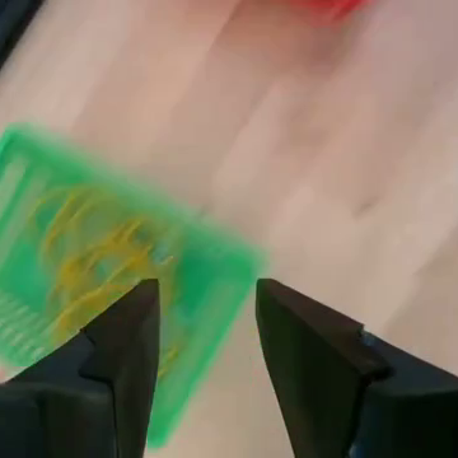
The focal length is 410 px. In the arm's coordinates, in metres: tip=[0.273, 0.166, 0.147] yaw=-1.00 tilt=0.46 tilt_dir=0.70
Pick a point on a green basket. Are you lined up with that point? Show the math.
Green basket: at (64, 233)
Spot straight below the gripper: (205, 290)
Gap right in the picture ~ -0.089 m
Gap up in the picture ~ 0.037 m
Picture right, in the arm's axes = (cos(yaw), sin(yaw)) = (cos(-1.00), sin(-1.00)) = (0.540, -0.841)
Picture up, in the arm's axes = (-sin(yaw), cos(yaw)) = (0.841, 0.540)
Move = gap right * picture right + gap up * picture up = -0.089 * (0.540, -0.841) + 0.037 * (0.841, 0.540) = (-0.017, 0.095) m
Target = tip + move = (0.273, 0.166) + (-0.017, 0.095) = (0.256, 0.261) m
Distance to move = sqrt((-0.017)**2 + 0.095**2) = 0.097 m
Lined up (within 0.02 m)? 0.097 >= 0.02, so no
